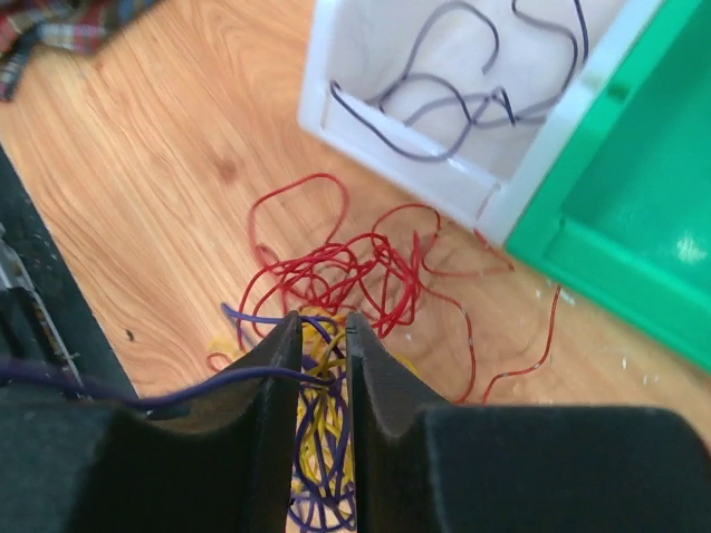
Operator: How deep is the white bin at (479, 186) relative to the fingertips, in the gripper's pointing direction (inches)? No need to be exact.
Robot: Approximately 3 inches
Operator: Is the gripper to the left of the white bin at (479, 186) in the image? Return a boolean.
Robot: True
